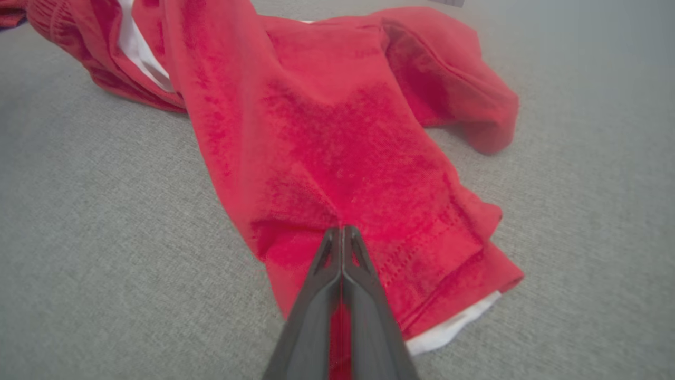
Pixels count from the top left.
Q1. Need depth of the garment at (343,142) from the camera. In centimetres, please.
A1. 10.0cm

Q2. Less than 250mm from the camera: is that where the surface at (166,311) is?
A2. yes

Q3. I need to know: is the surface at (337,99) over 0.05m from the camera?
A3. yes

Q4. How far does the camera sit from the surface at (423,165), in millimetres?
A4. 102mm

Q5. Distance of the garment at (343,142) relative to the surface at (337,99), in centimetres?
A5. 1.6cm

